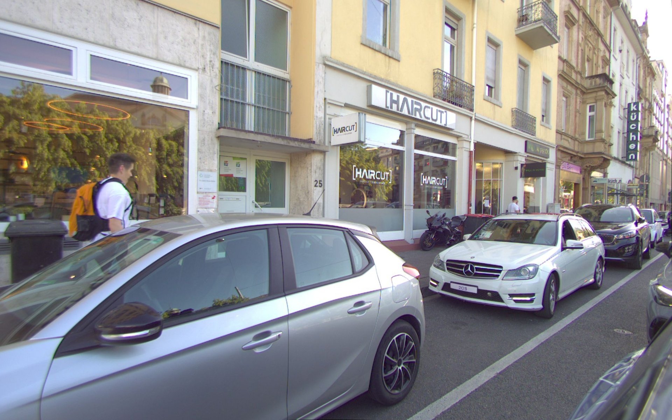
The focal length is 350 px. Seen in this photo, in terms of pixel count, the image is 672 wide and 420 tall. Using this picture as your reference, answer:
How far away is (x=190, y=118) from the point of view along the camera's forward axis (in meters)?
6.01

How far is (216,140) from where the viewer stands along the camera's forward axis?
6.24 metres

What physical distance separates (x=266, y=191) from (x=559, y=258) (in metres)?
6.63

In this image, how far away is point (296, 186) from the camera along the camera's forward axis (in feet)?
26.7

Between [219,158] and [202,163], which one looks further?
[219,158]

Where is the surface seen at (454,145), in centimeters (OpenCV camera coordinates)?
(432, -207, 1225)

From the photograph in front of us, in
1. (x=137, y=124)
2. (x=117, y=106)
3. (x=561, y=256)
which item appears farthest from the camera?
(x=137, y=124)

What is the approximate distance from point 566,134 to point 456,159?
10.9 metres

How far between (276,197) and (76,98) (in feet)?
14.7

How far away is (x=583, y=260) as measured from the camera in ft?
18.8

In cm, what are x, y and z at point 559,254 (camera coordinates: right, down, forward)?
(339, 70, 518)

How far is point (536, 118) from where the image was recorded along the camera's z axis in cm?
1590

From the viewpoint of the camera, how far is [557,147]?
59.5ft

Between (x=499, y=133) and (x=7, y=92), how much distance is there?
1489 centimetres

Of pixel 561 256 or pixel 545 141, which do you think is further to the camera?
pixel 545 141

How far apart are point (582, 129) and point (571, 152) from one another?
9.60 ft

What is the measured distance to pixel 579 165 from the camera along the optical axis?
20558 mm

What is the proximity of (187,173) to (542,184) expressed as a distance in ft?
58.1

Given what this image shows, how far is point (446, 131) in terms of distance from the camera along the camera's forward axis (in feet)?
37.9

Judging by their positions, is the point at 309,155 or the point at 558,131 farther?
the point at 558,131

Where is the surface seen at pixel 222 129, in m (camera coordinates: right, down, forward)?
(-1.92, -1.30, 6.12)

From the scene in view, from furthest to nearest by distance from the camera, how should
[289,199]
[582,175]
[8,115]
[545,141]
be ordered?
1. [582,175]
2. [545,141]
3. [8,115]
4. [289,199]

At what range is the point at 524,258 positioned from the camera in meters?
4.87
